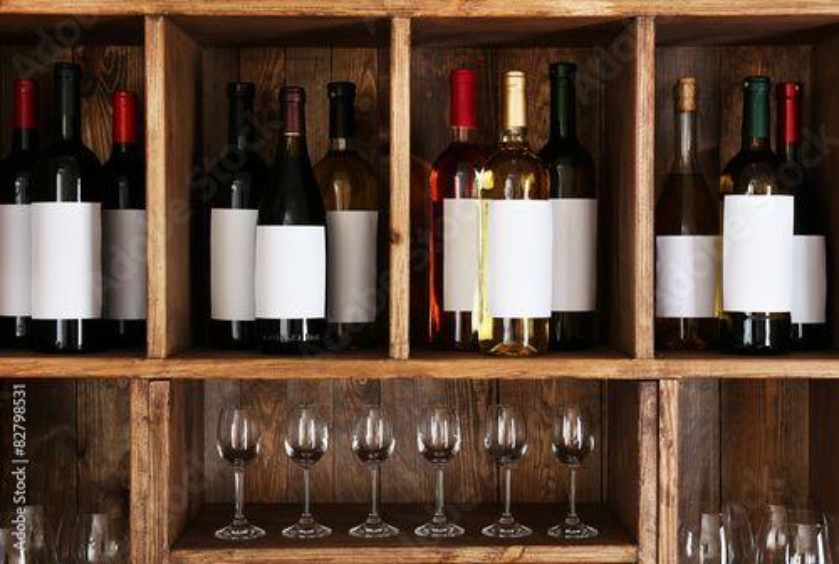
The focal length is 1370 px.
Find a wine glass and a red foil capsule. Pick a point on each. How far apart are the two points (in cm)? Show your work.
Wine glass: pixel (239, 455), depth ~ 155.6 cm
Red foil capsule: pixel (789, 111), depth ~ 159.4 cm
Difference across the image ~ 74.6 cm
Depth difference = 159.4 - 155.6 = 3.8 cm
Distance = sqrt(difference across the image**2 + depth difference**2) = sqrt(74.6**2 + 3.8**2) = 74.7 cm
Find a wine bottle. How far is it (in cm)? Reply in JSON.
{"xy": [66, 230], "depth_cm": 150.6}
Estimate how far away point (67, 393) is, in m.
1.710
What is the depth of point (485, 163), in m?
1.593
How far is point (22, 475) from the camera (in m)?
1.709
